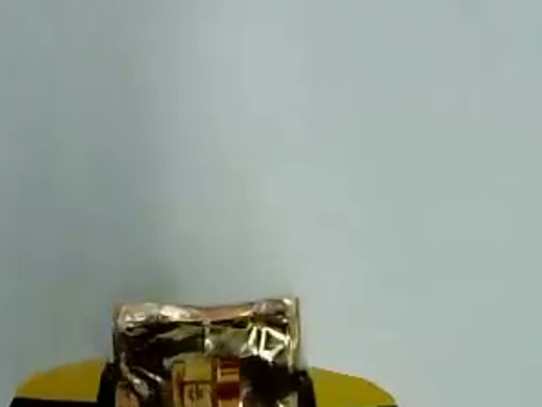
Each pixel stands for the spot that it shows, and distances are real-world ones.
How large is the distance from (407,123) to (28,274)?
0.556 feet

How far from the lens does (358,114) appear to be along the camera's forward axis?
0.162m

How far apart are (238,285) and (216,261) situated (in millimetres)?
11

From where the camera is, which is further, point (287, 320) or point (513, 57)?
point (513, 57)

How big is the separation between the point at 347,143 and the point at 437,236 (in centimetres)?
5.5

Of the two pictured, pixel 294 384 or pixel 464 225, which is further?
pixel 464 225

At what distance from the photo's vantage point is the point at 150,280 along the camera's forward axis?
0.422 ft

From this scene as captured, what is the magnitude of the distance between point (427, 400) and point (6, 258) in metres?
0.176

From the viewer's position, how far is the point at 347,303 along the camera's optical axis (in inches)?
5.47

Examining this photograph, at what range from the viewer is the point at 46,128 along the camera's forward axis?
0.446 feet

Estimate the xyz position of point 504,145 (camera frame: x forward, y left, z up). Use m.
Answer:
(0.174, -0.124, 0.029)

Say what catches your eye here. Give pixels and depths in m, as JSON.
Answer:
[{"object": "gold foil sachet", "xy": [205, 384], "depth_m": 0.120}]

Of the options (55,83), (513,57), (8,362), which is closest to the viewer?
(8,362)

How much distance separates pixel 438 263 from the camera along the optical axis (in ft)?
0.491

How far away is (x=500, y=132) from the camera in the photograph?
0.578 ft

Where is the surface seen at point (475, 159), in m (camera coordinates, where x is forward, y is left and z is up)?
(0.168, -0.100, 0.020)

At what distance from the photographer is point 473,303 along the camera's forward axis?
148mm

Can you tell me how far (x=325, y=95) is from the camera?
0.529 ft
